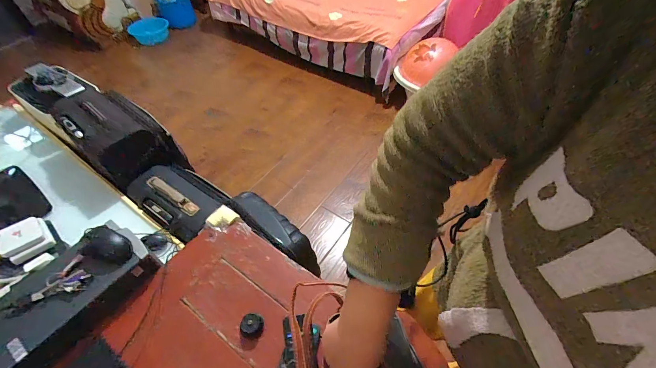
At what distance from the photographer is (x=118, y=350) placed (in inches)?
21.70

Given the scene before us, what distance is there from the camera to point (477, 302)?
0.402m

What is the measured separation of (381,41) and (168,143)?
151.5cm

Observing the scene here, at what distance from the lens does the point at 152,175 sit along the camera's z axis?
3.826 feet

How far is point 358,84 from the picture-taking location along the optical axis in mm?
2224

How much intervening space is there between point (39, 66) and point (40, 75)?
6.7 cm

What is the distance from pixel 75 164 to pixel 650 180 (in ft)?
5.459

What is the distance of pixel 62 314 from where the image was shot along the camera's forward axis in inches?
21.02

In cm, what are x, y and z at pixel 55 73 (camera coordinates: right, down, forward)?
(-126.1, -51.1, 139.2)

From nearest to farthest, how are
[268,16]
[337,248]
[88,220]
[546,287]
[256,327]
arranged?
1. [546,287]
2. [256,327]
3. [88,220]
4. [337,248]
5. [268,16]

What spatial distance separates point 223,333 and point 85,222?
93.2 cm

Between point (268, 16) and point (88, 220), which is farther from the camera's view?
point (268, 16)

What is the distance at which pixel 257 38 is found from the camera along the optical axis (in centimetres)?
250.7

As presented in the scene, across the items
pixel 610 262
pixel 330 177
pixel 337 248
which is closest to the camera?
pixel 610 262

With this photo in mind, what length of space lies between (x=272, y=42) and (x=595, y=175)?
2673 millimetres

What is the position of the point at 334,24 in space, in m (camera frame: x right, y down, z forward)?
(0.046, -1.130, 2.124)

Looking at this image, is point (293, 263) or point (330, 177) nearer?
point (293, 263)

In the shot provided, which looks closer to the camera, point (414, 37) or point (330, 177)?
point (330, 177)

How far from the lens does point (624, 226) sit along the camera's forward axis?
0.194 metres

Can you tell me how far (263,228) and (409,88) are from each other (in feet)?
5.445

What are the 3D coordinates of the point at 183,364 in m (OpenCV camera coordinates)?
(-0.260, 0.326, 0.542)

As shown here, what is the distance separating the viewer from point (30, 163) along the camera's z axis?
4.483 feet

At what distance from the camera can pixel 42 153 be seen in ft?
4.550
